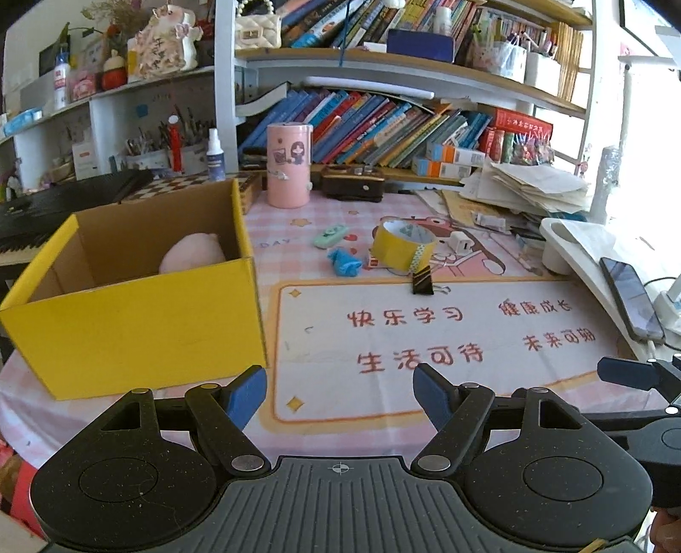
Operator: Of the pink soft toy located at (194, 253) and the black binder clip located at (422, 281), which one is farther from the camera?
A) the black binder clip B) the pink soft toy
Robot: A
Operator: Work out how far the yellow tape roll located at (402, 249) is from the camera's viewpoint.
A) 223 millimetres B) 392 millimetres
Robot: B
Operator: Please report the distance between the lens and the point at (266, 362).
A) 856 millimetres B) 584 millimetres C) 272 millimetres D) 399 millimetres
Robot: C
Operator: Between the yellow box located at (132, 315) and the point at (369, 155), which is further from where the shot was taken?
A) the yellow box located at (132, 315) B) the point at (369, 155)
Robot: B
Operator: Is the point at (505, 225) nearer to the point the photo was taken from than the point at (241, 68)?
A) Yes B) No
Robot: A
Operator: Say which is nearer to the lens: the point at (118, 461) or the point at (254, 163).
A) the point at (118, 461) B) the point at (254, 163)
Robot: A
